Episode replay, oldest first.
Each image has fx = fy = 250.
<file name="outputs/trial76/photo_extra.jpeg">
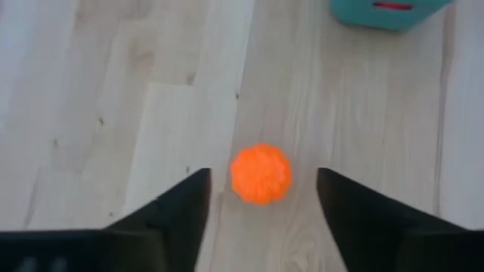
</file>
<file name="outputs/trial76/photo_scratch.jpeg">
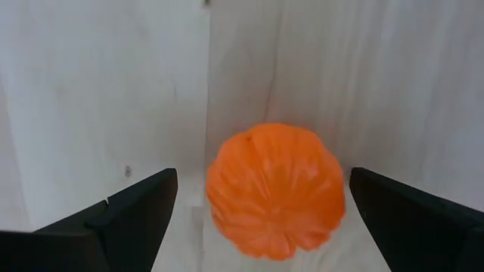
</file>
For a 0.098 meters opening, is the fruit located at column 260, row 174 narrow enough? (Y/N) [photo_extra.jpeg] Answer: Y.
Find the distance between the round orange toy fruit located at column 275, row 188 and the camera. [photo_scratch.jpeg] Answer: The camera is 0.081 meters from the round orange toy fruit located at column 275, row 188.
